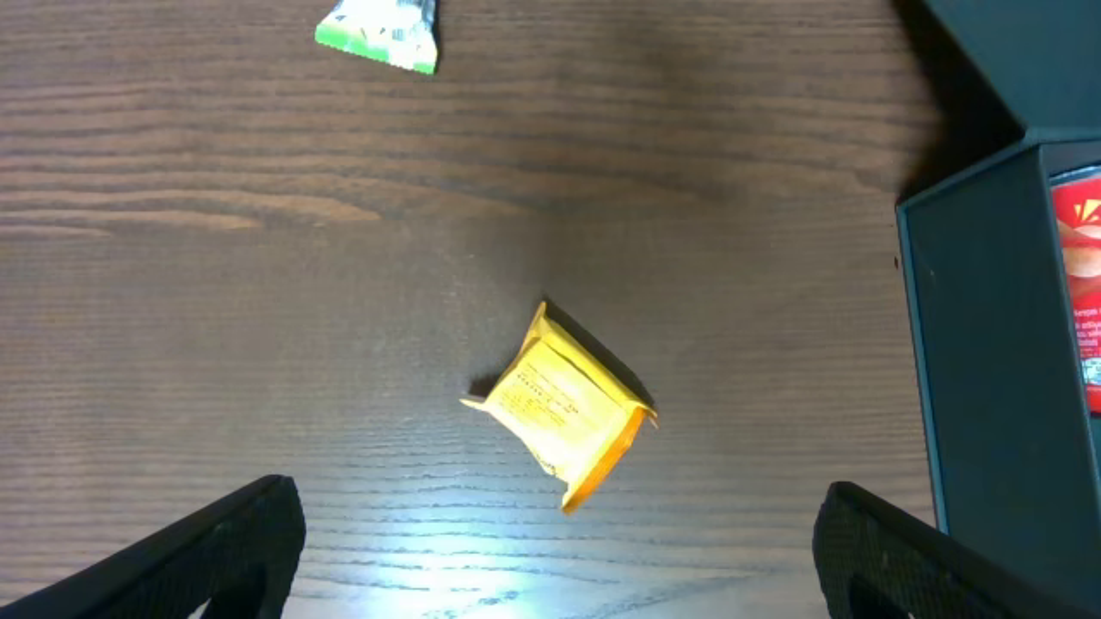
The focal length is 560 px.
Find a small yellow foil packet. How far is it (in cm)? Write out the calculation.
Location: (559, 401)
Edges: (511, 364), (613, 464)
Size in pixels = sqrt((613 - 511)^2 + (464 - 364)^2) = 143 px
True size ≈ 6.2 cm
Distance from the camera = focal length * true size / size in pixels = 560 * 6.2 / 143 = 24.3 cm
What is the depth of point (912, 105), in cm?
28.4
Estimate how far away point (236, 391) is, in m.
0.271
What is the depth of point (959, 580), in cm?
6.2
